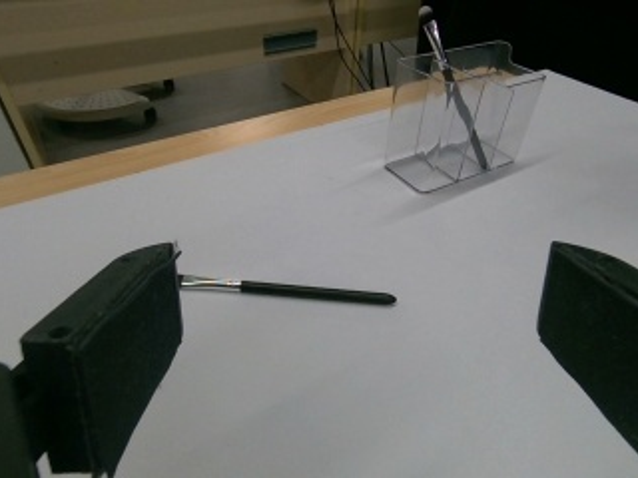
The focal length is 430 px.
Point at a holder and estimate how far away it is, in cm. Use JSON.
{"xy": [459, 120], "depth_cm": 34.9}
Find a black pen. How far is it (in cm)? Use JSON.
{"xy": [190, 281], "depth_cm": 29.6}
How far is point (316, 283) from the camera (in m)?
0.298
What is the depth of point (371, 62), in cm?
181.7
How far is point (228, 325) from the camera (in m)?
0.269
